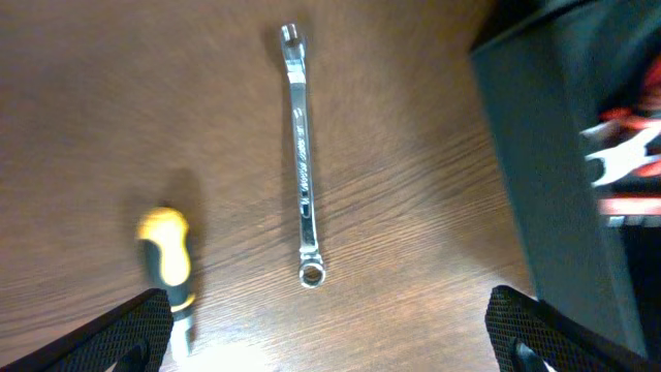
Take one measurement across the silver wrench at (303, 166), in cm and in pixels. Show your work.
Physical size ≈ 17.2 cm
Edges: (292, 23), (313, 287)
Apparent size = sqrt((313 - 292)^2 + (287 - 23)^2) = 265 px
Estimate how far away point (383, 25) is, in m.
0.208
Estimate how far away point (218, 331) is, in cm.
24.6
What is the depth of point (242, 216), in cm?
23.0
